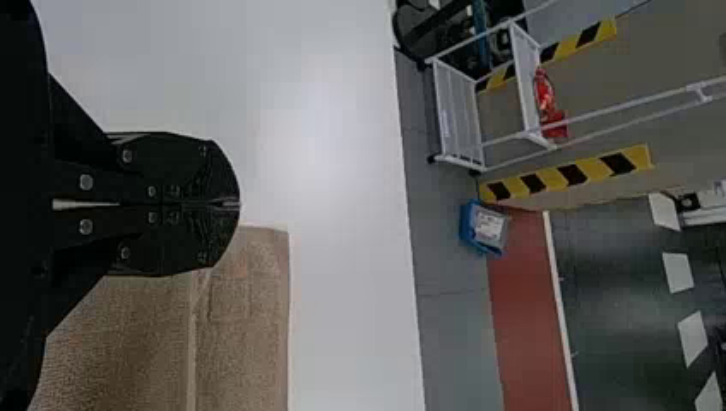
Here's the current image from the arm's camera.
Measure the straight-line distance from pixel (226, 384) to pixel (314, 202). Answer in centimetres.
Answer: 16.2 centimetres
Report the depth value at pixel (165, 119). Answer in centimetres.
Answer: 27.0 centimetres
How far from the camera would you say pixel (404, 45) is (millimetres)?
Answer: 1854 millimetres
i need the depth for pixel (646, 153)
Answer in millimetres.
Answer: 1520 millimetres
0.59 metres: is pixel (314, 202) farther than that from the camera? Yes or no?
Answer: No
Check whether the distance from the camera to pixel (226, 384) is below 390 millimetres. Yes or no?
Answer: Yes
